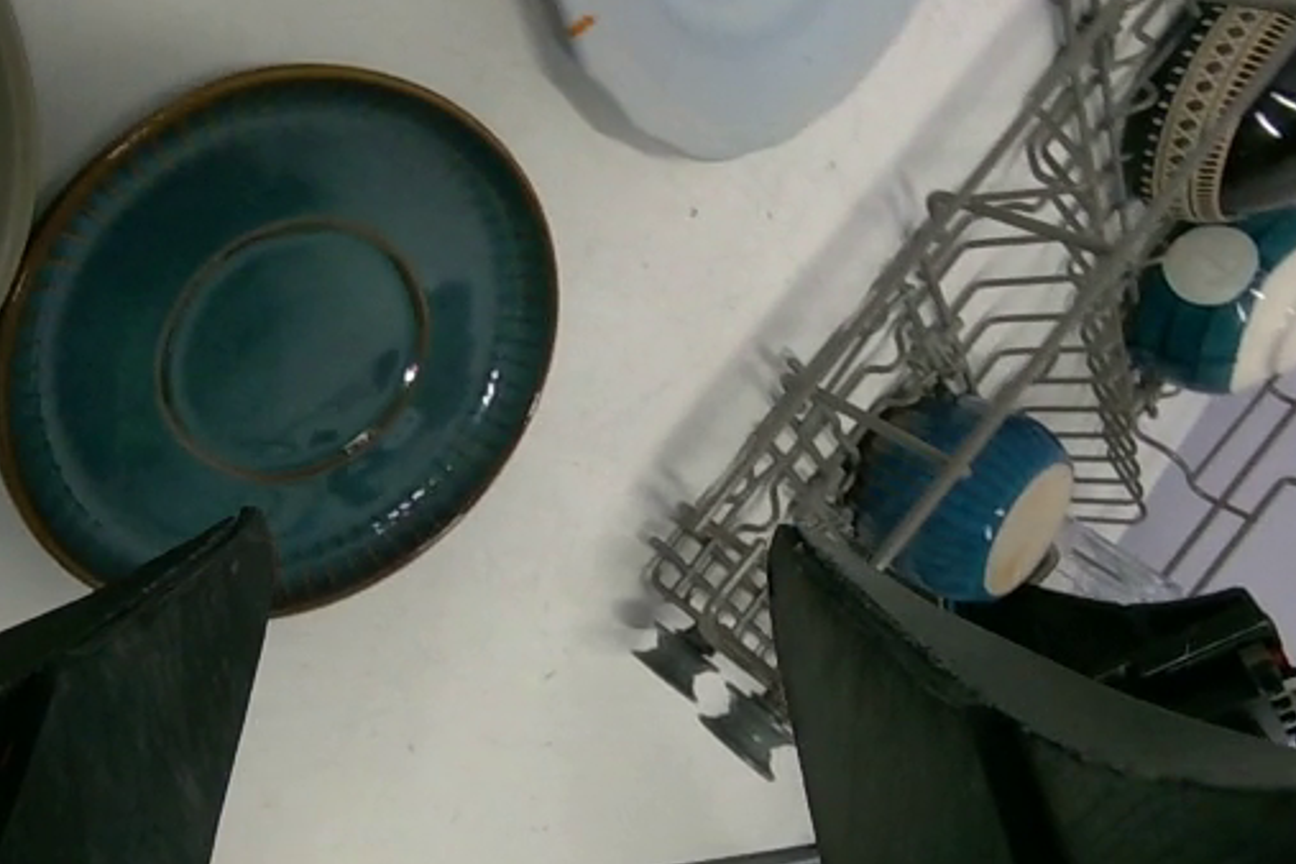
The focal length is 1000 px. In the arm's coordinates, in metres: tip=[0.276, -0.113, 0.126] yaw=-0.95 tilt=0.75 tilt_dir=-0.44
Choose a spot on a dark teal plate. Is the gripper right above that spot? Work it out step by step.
Dark teal plate: at (282, 310)
Spot straight below the gripper: (223, 294)
Gap right in the picture ≈ 0.013 m
Gap up in the picture ≈ -0.008 m
Picture right, in the arm's axes = (cos(yaw), sin(yaw)) = (cos(-0.95), sin(-0.95)) = (0.582, -0.813)
Picture up, in the arm's axes = (-sin(yaw), cos(yaw)) = (0.813, 0.582)
Move = gap right × picture right + gap up × picture up = 0.013 × (0.582, -0.813) + (-0.008) × (0.813, 0.582) = (0.001, -0.015) m
Goal = tip + move = (0.276, -0.113) + (0.001, -0.015) = (0.277, -0.128) m
Distance to move = √(0.001² + (-0.015)²) = 0.015 m
Lined up (within 0.02 m)? 0.015 < 0.02, so yes
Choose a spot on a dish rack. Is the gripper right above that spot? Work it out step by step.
Dish rack: at (998, 305)
Spot straight below the gripper: (223, 294)
Gap right in the picture ≈ 0.353 m
Gap up in the picture ≈ -0.100 m
Picture right, in the arm's axes = (cos(yaw), sin(yaw)) = (cos(-0.95), sin(-0.95)) = (0.582, -0.813)
Picture up, in the arm's axes = (-sin(yaw), cos(yaw)) = (0.813, 0.582)
Move = gap right × picture right + gap up × picture up = 0.353 × (0.582, -0.813) + (-0.100) × (0.813, 0.582) = (0.124, -0.345) m
Goal = tip + move = (0.276, -0.113) + (0.124, -0.345) = (0.400, -0.458) m
Distance to move = √(0.124² + (-0.345)²) = 0.367 m
Lined up (within 0.02 m)? 0.367 ≥ 0.02, so no
